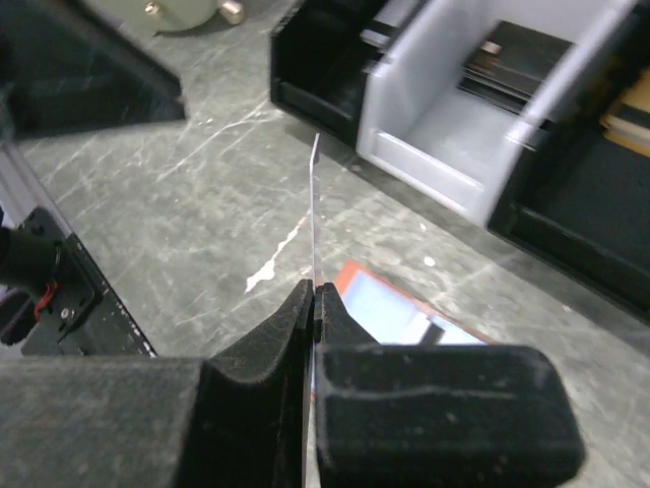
What's the distance from my viewpoint to the surface at (533, 255), in inches? Roughly is fine. -> about 10 inches
How far back from the lens is the surface at (221, 218), in inches? Roughly is fine. -> about 16 inches
Pick the farther one: the surface at (189, 141) or the surface at (632, 304). -> the surface at (189, 141)
How far into the scene is the surface at (264, 407), counting from the camera, in inches? Roughly is fine. -> about 2 inches
Tell me the distance from the camera to the surface at (613, 450). Measure in inches. Roughly is fine. -> about 9 inches
